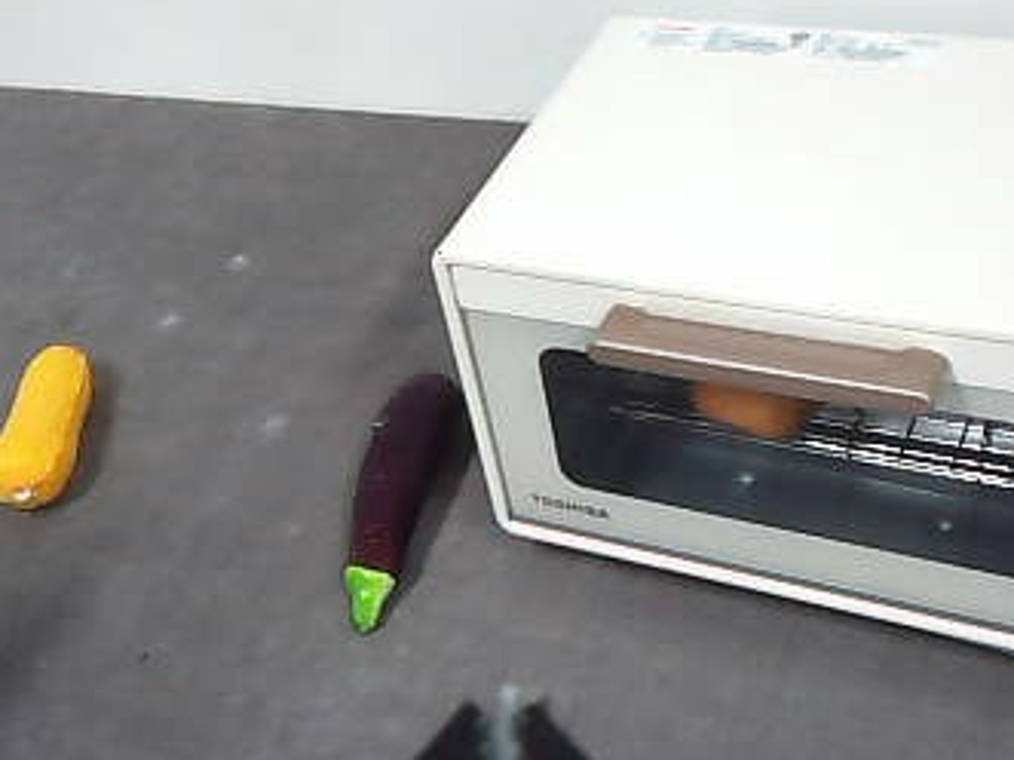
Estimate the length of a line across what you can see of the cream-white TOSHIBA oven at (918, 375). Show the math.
Actual span ≈ 27.0 cm
Edges: (902, 624), (940, 37)
Apparent span = √((940 − 902)² + (624 − 37)²) = 588 px
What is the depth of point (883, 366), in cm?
51.0
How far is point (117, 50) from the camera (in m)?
1.106
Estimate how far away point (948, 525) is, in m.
0.581
